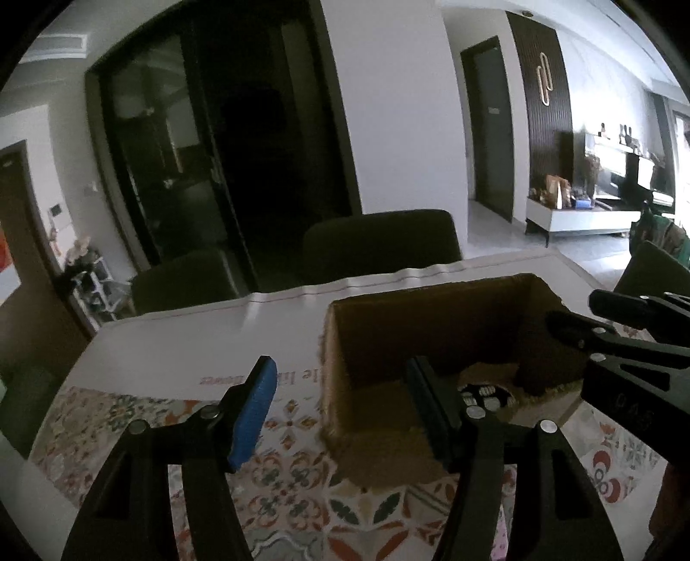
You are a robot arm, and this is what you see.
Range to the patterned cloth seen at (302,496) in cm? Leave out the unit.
22.9
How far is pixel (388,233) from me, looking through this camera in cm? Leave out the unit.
58.4
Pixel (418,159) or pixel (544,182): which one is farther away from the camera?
pixel (544,182)
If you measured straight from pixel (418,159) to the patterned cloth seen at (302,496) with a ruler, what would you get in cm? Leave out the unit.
137.0
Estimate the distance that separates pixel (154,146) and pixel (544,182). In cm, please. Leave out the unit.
318.5
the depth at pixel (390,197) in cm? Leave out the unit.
128.0
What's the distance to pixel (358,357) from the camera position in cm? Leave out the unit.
30.2
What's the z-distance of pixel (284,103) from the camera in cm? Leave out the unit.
111.4
